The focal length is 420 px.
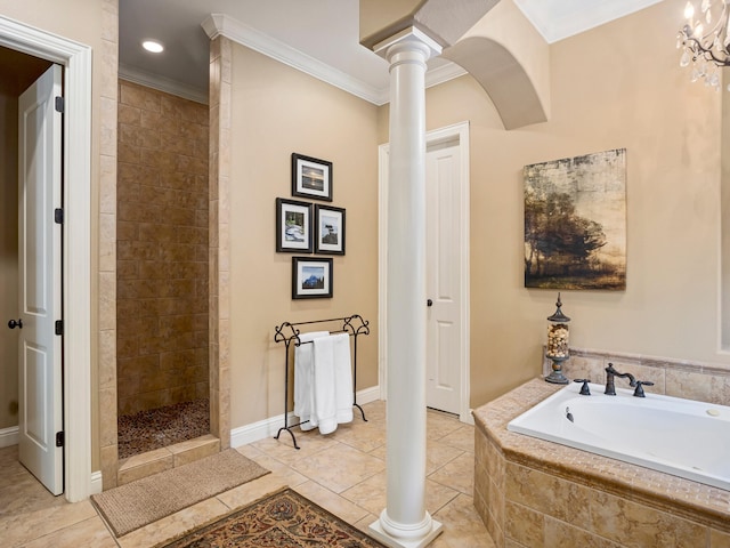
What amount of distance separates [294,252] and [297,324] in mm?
567

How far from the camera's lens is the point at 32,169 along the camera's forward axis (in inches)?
95.4

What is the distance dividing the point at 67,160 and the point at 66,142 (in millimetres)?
98

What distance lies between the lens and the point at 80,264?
2.24 m

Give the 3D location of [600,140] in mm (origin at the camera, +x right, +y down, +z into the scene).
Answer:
(1537, -867, 2764)

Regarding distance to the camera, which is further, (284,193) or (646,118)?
(284,193)

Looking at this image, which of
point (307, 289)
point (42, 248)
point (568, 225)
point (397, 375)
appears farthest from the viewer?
point (307, 289)

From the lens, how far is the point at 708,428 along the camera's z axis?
2.11 metres

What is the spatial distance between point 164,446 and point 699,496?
110 inches

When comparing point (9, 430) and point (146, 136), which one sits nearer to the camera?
point (9, 430)

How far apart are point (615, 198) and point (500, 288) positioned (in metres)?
0.98

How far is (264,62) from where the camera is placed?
311 cm

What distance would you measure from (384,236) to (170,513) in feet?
8.77

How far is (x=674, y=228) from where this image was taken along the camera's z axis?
98.3 inches

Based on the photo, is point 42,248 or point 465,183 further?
point 465,183

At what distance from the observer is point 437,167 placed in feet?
12.1

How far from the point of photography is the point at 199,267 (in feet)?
12.7

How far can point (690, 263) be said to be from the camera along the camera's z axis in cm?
245

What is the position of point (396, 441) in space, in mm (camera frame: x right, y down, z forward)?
(143, 760, 1927)

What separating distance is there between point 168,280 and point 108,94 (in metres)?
1.72

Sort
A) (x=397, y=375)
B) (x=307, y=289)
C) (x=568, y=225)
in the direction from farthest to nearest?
(x=307, y=289) → (x=568, y=225) → (x=397, y=375)

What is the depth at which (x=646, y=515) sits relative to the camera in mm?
1468

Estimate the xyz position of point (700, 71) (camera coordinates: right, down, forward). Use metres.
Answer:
(1.79, -1.08, 2.25)
